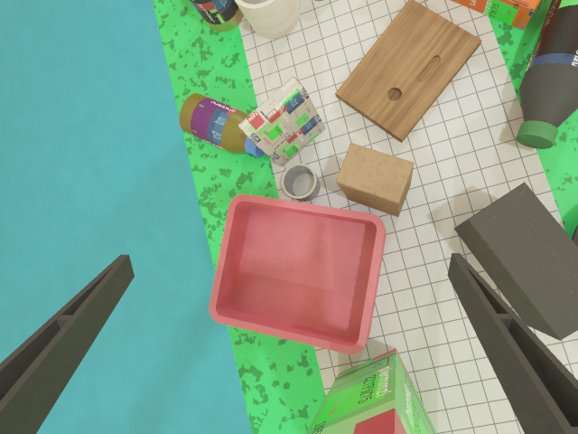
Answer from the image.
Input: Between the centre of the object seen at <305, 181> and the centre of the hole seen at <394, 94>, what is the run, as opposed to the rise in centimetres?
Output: 12.9
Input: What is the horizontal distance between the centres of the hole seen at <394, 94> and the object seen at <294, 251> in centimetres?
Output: 19.9
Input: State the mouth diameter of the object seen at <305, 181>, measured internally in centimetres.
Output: 3.1
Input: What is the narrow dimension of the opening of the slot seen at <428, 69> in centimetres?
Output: 0.8
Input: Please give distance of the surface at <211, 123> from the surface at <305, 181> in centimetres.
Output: 11.2
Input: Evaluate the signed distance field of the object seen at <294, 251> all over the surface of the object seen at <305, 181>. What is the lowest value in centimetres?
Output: 0.5
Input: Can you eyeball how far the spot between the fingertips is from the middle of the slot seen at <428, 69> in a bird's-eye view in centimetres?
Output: 20.6
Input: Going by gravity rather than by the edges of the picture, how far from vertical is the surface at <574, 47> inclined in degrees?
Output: 88
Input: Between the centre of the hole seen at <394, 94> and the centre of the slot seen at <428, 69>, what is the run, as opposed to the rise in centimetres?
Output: 4.1
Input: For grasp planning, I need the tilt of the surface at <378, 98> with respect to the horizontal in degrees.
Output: 0
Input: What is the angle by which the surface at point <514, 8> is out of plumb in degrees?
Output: 1
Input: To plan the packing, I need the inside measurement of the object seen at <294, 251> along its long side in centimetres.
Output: 13.7
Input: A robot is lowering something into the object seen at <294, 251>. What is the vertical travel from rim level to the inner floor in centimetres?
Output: 3.9
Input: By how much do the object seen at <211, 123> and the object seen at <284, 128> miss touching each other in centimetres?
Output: 0.7
